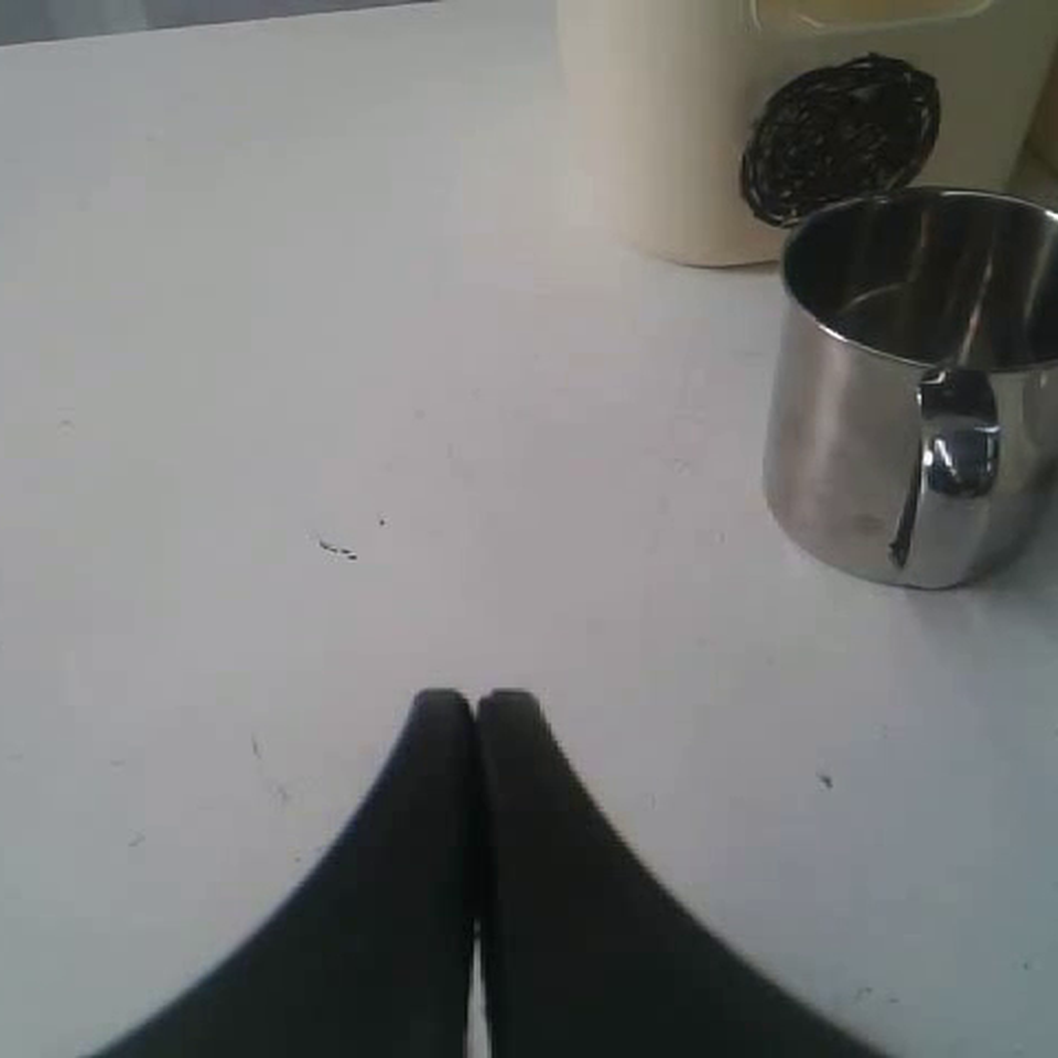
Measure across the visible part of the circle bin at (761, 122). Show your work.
Real span ≈ 16.1 cm
Edges: (578, 132), (1023, 132)
Span in the image = 1023 - 578 = 445 px
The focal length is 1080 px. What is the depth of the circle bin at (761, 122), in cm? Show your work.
Distance from the camera = focal length × real span / span in the image = 1080 × 16.1 / 445 = 39.1 cm
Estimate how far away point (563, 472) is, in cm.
35.2
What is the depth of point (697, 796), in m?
0.262
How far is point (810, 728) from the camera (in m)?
0.275
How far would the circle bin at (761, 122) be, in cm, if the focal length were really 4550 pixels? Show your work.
Distance from the camera = focal length × real span / span in the image = 4550 × 16.1 / 445 = 164.6 cm
